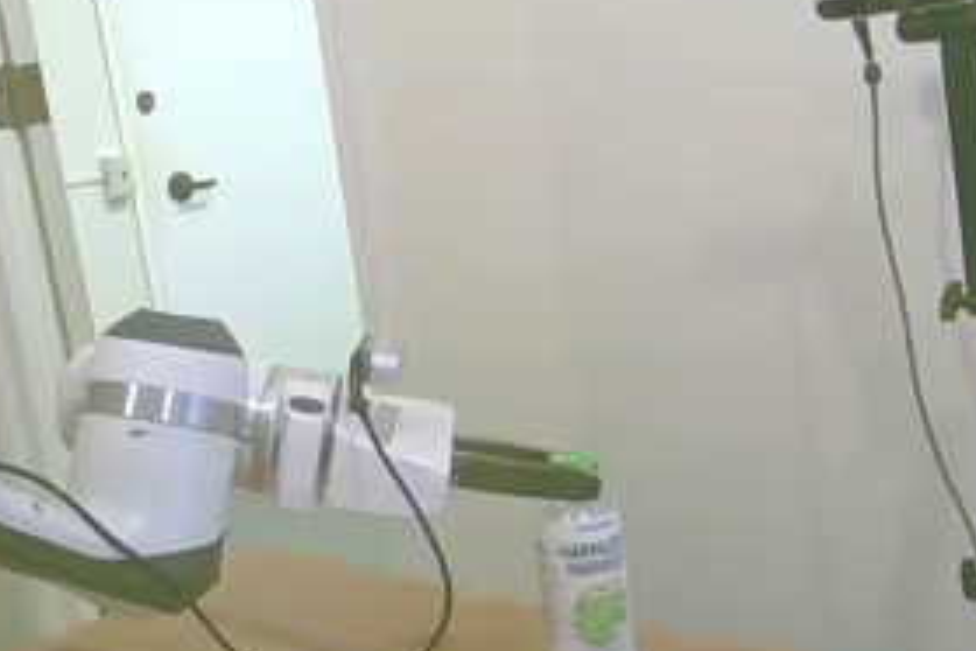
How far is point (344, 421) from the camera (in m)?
0.854
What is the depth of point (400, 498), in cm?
82.6
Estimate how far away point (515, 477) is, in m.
0.897
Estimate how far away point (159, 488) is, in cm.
78.3
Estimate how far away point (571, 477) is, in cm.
90.3
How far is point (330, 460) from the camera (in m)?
0.838
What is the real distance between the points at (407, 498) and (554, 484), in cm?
12.1
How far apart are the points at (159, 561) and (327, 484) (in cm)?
11.5
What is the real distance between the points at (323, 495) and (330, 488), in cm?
1.1
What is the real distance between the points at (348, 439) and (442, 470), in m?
0.060
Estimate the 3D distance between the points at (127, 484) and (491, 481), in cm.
23.8
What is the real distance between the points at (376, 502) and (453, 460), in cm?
7.7
